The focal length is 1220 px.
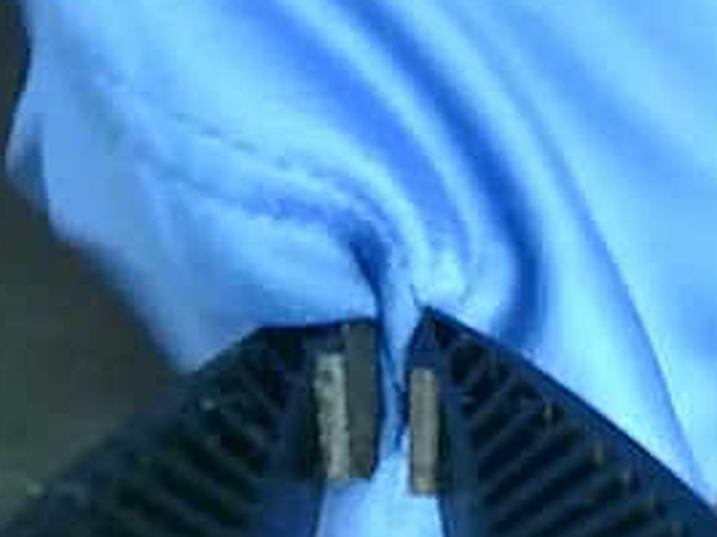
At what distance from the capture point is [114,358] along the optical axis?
0.592 ft

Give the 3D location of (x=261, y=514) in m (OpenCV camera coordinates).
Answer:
(-0.008, 0.019, 0.100)

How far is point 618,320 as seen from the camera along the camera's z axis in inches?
6.09

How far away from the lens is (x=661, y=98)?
143 millimetres

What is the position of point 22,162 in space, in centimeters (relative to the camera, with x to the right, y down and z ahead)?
(-4.4, -1.4, 16.3)

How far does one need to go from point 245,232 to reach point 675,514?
66 millimetres

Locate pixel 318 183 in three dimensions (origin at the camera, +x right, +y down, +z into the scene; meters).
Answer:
(-0.005, -0.010, 0.143)

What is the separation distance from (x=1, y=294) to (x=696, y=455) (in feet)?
0.323

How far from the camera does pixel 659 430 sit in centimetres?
16.0

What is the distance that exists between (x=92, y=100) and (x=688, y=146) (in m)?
0.072

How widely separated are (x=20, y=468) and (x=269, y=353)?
86 mm

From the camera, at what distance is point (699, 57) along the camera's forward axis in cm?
14.0

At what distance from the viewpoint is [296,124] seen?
141 millimetres

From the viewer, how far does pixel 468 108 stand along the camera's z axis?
0.143 metres

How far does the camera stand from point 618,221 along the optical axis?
151mm

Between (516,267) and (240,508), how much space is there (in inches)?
2.43

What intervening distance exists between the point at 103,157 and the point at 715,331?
8.1 centimetres

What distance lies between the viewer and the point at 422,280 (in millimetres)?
148
